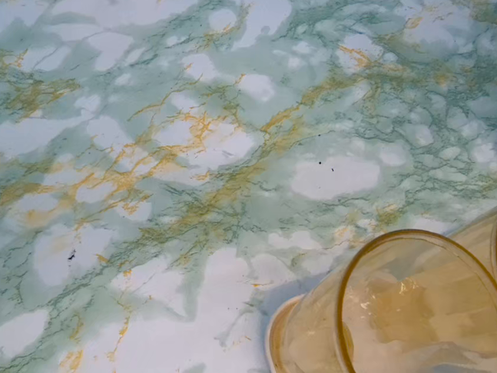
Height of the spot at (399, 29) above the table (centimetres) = 0
